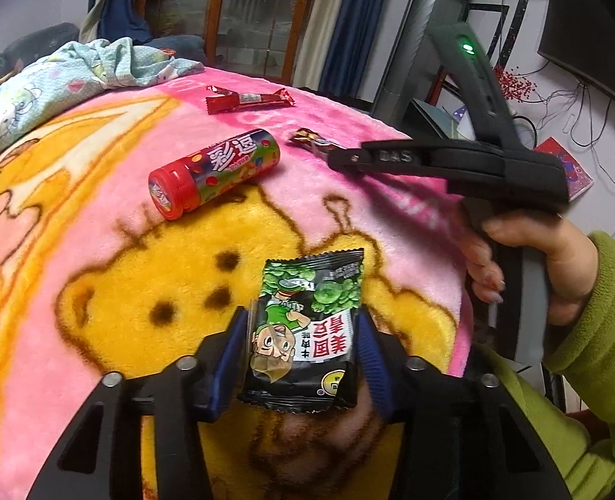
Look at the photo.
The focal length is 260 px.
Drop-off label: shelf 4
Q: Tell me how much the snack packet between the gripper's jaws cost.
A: I can't tell its price from the photo.
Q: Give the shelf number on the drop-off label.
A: Shelf 4
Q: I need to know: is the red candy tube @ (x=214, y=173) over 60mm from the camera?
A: yes
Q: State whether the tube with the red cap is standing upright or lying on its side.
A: Lying on its side
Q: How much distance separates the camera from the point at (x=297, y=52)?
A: 1795mm
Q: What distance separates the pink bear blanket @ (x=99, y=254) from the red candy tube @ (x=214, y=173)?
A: 87mm
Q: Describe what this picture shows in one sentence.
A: A gripper's jaws are around a small dark snack packet on a pink blanket with a yellow bear design, with a candy tube and other small wrapped items nearby and a hand holding a black device at the right.
